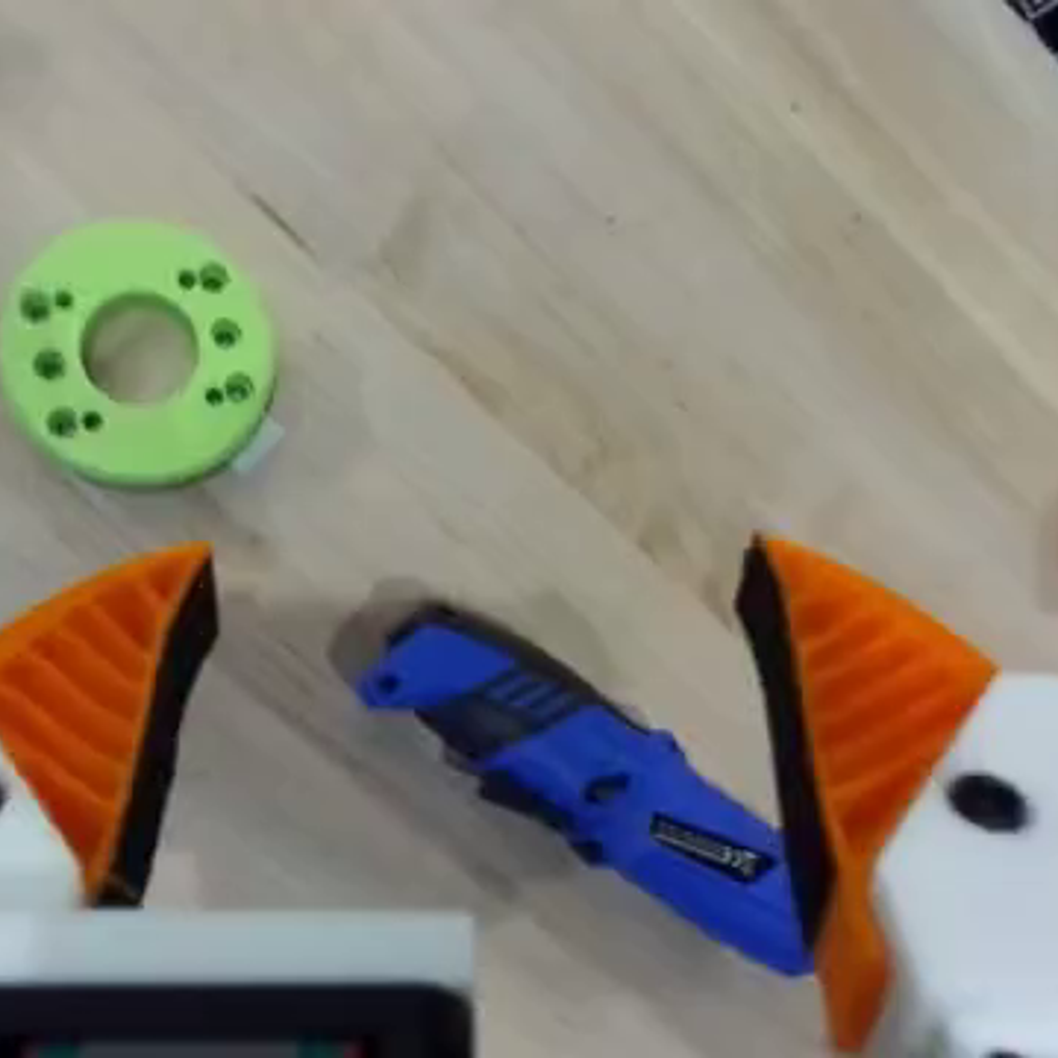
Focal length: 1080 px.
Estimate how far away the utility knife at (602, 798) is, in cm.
38.3
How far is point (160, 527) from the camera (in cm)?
37.4
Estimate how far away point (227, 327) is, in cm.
36.8
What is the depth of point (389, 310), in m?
0.401
